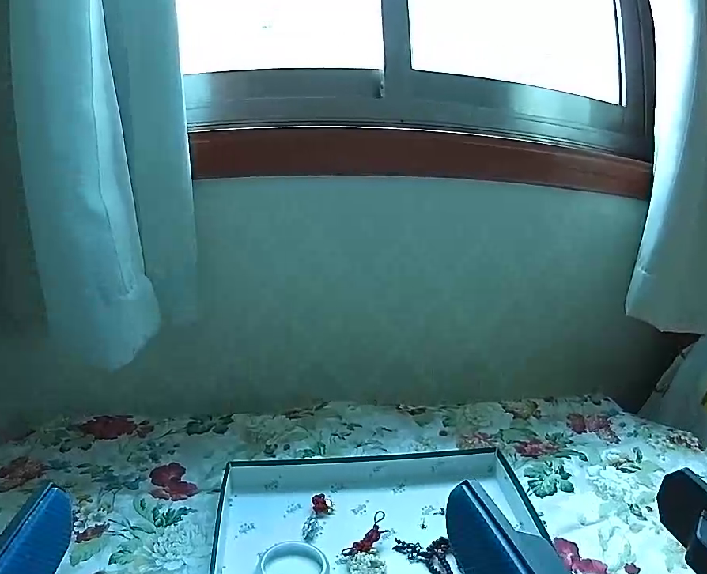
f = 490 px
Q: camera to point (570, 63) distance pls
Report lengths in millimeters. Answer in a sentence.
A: The distance from the camera to point (570, 63) is 834 mm.
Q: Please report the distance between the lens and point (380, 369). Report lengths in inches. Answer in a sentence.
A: Relative to the camera, point (380, 369) sits at a depth of 31.4 in.
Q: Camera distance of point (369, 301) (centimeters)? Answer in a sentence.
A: Point (369, 301) is at a depth of 76.1 cm.
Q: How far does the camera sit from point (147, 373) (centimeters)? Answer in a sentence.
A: In this image, the depth of point (147, 373) is roughly 71.2 cm.
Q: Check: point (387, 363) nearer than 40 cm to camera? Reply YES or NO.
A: NO
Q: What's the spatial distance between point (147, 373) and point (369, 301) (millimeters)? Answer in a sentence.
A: Point (147, 373) and point (369, 301) are 369 mm apart.
